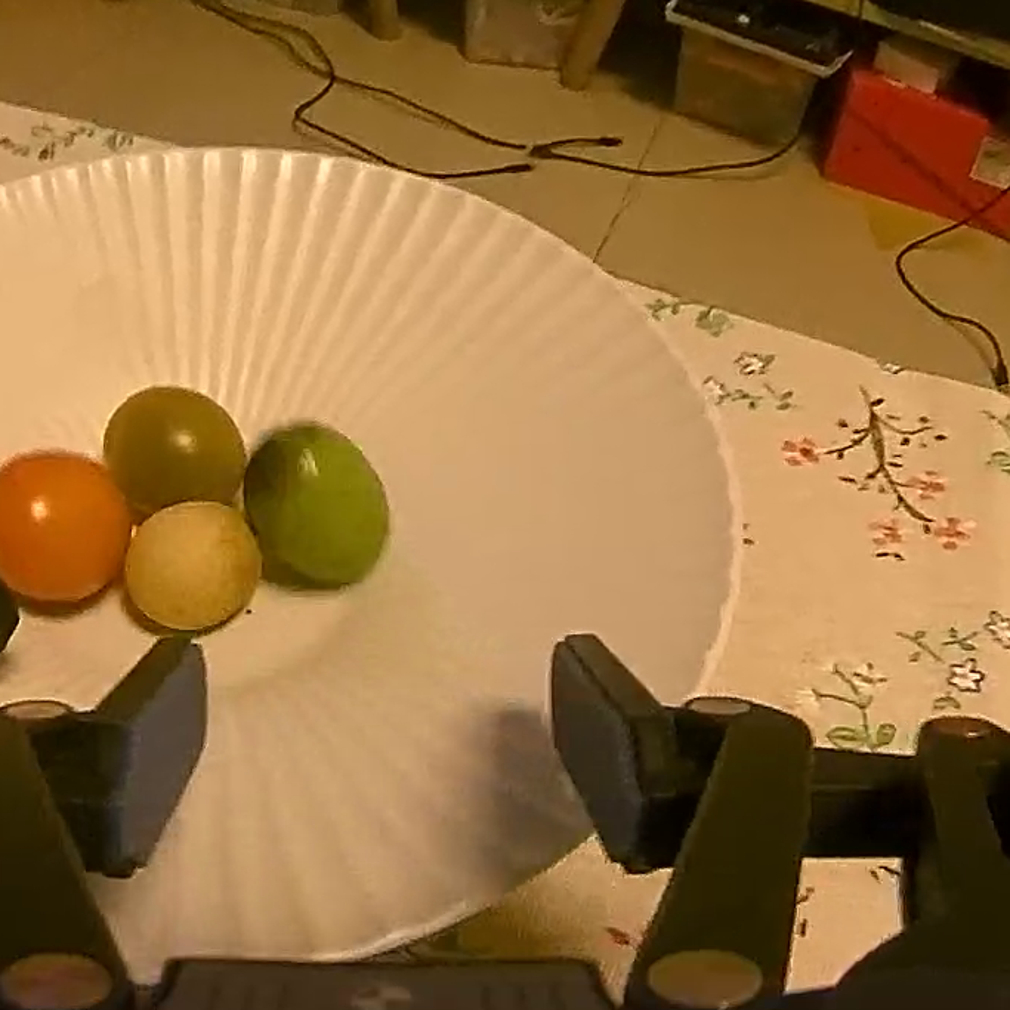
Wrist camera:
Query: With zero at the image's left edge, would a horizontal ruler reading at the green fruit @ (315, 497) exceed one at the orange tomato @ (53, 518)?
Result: Yes
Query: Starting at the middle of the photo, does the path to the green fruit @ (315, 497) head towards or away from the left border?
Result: Towards
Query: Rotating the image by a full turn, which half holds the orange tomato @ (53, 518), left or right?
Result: Left
